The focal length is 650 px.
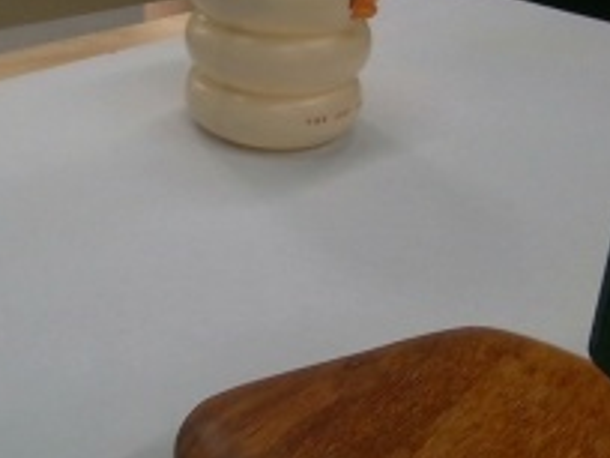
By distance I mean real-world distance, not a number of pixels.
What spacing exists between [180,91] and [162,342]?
23.0cm

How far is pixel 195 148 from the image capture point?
357 mm

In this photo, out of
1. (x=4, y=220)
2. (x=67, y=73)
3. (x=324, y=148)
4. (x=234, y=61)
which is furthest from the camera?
(x=67, y=73)

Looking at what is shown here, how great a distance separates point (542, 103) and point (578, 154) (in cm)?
6.9

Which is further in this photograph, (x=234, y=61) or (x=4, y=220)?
(x=234, y=61)

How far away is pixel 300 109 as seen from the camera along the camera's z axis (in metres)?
0.344

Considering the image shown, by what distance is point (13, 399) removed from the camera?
20.2 cm

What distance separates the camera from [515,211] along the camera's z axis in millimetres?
335

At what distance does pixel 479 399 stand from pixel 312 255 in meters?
0.129

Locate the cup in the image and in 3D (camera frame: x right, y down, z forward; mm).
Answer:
(279, 34), at (-13, -96, 322)

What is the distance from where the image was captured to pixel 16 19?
1.516 metres

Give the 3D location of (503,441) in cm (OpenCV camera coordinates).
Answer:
(4.4, 4.8, 15.7)

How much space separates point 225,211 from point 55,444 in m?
0.144

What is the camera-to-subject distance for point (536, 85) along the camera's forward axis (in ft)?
1.570

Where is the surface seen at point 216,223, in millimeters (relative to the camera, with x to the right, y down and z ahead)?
(-42, -3, 299)

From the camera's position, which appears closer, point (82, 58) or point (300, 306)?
point (300, 306)

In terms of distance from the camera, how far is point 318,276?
0.276 metres

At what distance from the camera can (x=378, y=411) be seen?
0.514ft
